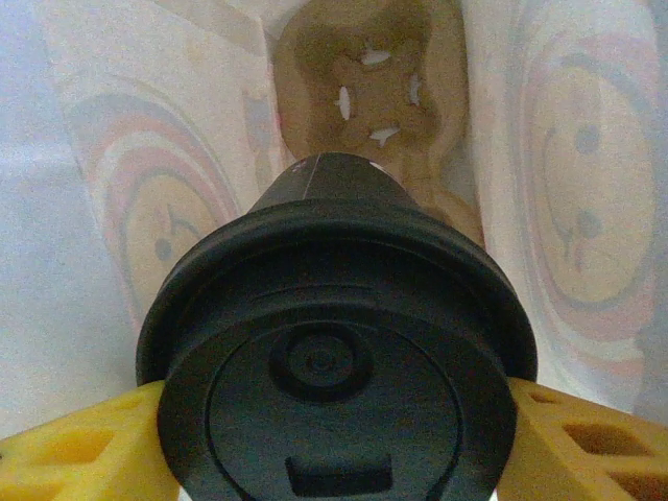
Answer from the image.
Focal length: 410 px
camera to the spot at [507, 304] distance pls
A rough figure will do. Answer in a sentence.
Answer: I'd say 0.08 m.
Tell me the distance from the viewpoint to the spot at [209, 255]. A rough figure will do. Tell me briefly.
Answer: Estimated at 0.07 m.
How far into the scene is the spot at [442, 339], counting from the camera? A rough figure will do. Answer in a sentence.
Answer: I'd say 0.07 m.
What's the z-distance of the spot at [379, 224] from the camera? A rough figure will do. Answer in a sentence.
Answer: It's about 0.07 m away.
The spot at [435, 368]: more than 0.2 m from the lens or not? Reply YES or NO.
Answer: NO
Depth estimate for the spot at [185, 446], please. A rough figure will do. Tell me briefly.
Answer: 0.08 m or so.
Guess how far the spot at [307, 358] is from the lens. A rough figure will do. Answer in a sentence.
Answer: The depth is 0.07 m.
